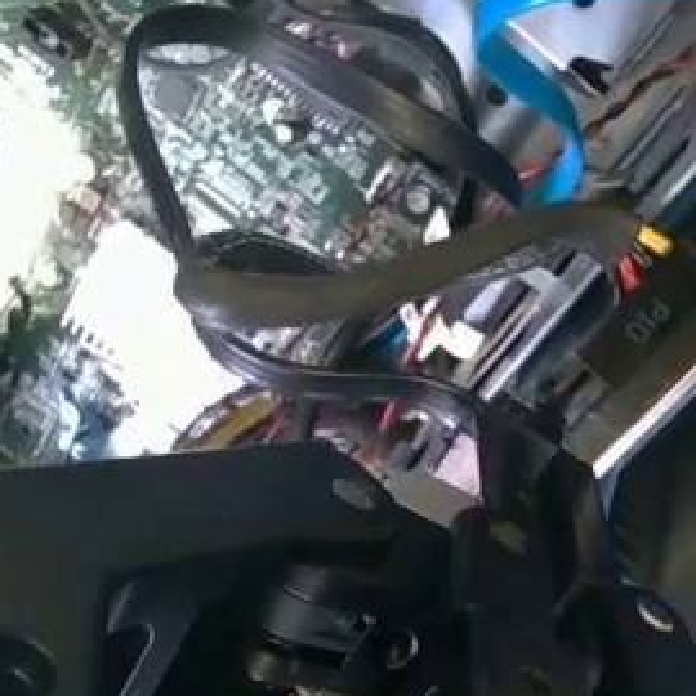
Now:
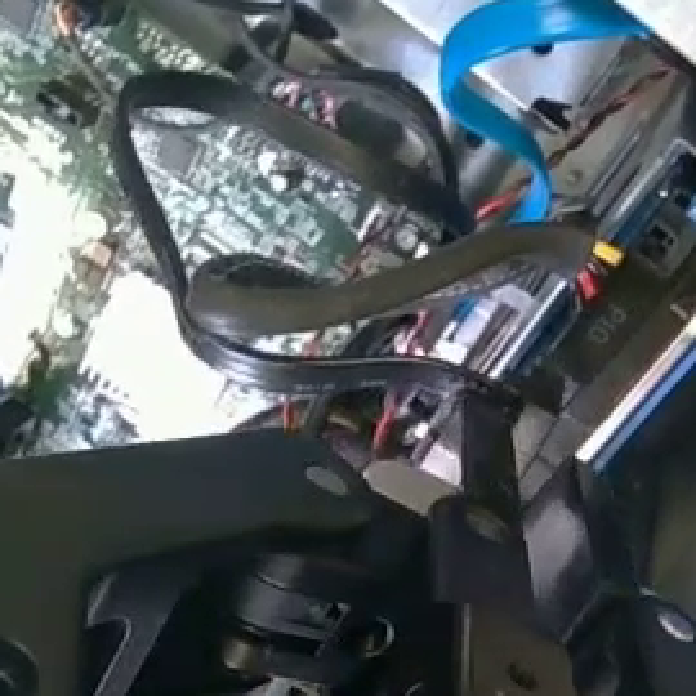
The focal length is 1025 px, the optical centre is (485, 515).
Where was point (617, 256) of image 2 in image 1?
[665, 244]
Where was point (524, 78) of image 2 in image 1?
[563, 34]
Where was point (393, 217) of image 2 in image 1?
[404, 177]
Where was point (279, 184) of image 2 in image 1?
[284, 134]
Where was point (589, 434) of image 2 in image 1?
[615, 437]
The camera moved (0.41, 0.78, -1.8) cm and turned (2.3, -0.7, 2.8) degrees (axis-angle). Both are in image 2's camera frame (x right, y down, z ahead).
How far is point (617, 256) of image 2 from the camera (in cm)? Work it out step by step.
Same point in image 1: (665, 244)
Lens distortion: small
Without the rotation = (665, 244) rotated by (-2.3, 0.7, -2.8) degrees = (664, 278)
Shift in x = 664 - 617 = 47 px
Pixels from centre = 664 - 485 = 179 px
Depth = (focal length × move right - pixels from centre × move ahead) / shift = (1025 × 0.41 - 179 × (-1.8)) / 47 = (420.25 - (-322.2)) / 47 = 742.45 / 47 = 15.8 cm
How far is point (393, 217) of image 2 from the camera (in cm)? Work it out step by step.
Same point in image 1: (404, 177)
Lens distortion: small
Without the rotation = (404, 177) rotated by (-2.3, 0.7, -2.8) degrees = (402, 226)
Shift in x = 402 - 393 = 9 px, too small to triangulate
Depth by eye ≈ 30.8 cm
